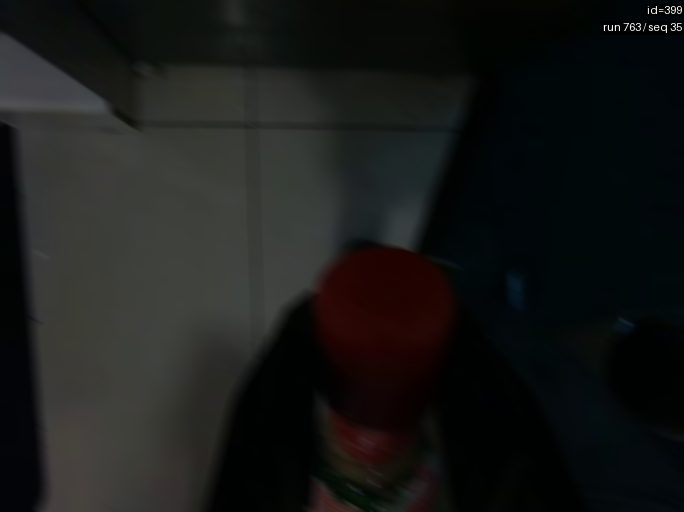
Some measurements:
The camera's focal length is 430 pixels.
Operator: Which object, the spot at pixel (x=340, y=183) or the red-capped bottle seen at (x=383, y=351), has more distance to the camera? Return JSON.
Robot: {"estimate": "spot at pixel (x=340, y=183)"}
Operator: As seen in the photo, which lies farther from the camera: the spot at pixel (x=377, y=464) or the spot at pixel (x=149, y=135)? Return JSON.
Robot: {"estimate": "spot at pixel (x=149, y=135)"}
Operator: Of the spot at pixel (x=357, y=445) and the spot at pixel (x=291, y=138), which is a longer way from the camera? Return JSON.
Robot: {"estimate": "spot at pixel (x=291, y=138)"}
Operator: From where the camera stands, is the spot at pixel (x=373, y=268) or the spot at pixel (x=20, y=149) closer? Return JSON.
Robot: {"estimate": "spot at pixel (x=373, y=268)"}
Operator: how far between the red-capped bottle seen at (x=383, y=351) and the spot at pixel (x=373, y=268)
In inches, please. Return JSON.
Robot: {"estimate_in": 0.6}
